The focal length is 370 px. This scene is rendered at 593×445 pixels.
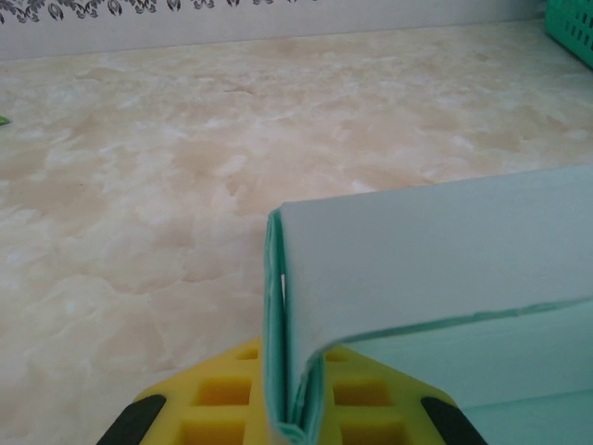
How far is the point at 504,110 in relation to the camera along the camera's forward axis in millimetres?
273

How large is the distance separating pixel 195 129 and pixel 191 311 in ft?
0.519

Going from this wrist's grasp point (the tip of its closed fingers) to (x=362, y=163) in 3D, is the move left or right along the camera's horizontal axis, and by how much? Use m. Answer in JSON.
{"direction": "right", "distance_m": 0.046}

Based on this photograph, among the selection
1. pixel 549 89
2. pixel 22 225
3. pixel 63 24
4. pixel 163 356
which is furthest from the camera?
pixel 63 24

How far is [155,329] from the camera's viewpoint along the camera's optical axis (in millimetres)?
164

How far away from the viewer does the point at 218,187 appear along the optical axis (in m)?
0.229

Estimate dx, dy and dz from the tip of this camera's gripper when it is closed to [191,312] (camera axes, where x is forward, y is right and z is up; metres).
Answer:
(0.075, -0.047, -0.006)

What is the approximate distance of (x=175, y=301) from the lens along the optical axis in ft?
0.571

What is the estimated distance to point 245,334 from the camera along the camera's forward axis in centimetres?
16.1

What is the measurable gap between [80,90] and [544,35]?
1.491 ft

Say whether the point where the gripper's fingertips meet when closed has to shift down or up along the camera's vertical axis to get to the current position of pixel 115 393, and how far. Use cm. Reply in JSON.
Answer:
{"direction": "down", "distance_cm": 3.4}

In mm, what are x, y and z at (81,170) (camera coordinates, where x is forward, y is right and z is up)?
(249, -144, 38)

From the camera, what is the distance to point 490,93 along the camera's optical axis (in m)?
0.292

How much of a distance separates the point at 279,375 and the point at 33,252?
19.1 centimetres

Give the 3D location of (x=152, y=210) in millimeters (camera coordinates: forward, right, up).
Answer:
(218, -83, 9)

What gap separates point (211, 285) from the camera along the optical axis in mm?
179

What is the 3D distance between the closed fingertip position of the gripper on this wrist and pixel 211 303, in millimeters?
87

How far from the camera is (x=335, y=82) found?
0.317 meters

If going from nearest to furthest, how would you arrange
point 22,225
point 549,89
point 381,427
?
point 381,427
point 22,225
point 549,89

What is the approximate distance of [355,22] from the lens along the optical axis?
38.5 cm

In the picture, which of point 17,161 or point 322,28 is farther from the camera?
point 322,28

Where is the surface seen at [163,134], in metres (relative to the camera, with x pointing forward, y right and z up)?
(0.274, -0.096, 0.068)

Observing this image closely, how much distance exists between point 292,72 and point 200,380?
315 mm

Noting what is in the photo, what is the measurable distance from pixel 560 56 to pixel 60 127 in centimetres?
43.9

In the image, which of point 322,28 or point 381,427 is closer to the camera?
point 381,427

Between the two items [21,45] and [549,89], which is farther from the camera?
[21,45]

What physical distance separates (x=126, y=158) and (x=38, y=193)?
0.194ft
